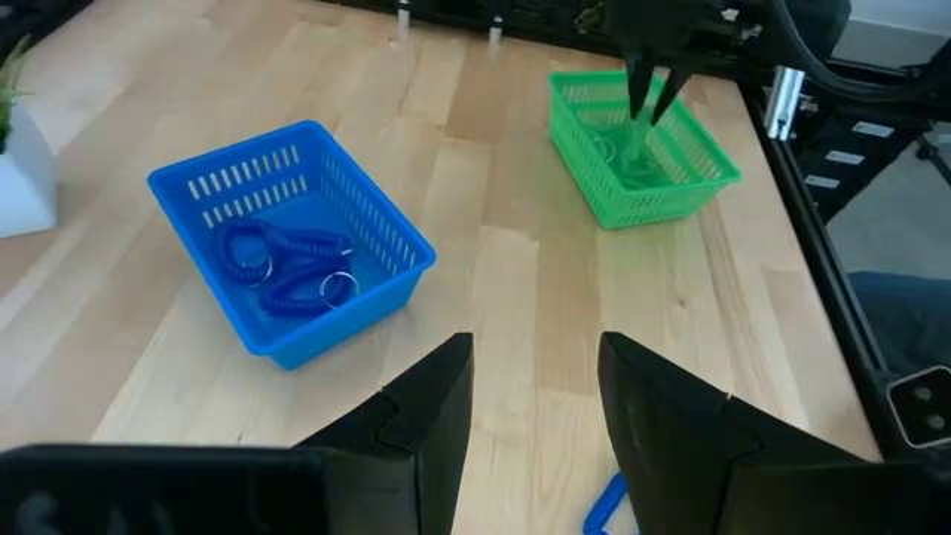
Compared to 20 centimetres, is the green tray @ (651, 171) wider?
No
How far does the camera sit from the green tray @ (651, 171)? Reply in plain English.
The camera is separated from the green tray @ (651, 171) by 456 millimetres.
